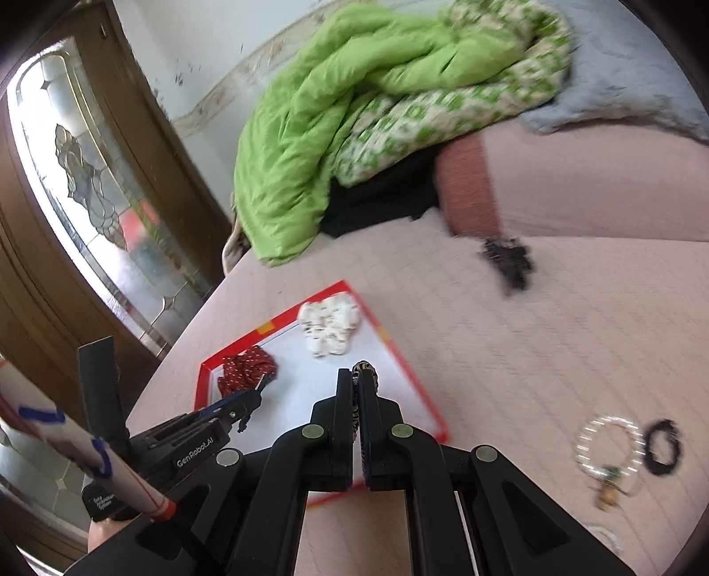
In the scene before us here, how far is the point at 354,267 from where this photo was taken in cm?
44.5

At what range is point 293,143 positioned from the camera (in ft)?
1.512

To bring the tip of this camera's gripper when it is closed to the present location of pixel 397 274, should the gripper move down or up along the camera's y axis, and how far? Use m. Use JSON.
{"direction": "up", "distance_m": 0.083}

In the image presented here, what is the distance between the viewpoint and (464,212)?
42.0 centimetres

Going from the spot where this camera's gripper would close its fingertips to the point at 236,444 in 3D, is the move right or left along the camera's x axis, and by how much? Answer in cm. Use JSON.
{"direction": "left", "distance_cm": 13.4}

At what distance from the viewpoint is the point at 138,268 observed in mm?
723

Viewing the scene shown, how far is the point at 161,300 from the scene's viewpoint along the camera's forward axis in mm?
806

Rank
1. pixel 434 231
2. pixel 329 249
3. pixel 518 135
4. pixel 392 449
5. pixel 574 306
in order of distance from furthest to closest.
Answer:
1. pixel 329 249
2. pixel 434 231
3. pixel 518 135
4. pixel 574 306
5. pixel 392 449

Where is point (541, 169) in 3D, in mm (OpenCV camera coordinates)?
(294, -210, 302)

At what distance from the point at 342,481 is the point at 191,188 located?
112.4 centimetres

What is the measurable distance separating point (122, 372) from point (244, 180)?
0.726m

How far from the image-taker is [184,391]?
15.48 inches

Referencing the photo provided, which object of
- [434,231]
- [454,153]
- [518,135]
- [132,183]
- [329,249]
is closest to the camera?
[518,135]

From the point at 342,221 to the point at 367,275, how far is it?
0.538ft

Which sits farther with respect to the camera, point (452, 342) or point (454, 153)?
point (454, 153)

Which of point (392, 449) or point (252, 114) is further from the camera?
point (252, 114)

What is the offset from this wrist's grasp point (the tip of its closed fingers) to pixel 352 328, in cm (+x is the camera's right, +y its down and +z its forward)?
(0.2, -1.2, 17.7)

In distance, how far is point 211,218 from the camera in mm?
950

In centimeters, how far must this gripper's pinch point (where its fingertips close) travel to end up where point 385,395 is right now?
14.1

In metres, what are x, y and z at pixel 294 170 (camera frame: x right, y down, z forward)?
(-0.106, -0.261, 0.472)

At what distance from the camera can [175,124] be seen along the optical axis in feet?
2.362

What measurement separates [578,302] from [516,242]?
0.112 m

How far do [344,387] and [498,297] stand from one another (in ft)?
0.873

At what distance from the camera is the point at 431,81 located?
31.9 cm

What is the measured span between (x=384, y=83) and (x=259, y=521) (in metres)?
0.566

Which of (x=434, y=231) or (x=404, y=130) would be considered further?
(x=434, y=231)

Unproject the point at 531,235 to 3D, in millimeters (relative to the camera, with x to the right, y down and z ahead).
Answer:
(300, -116, 367)
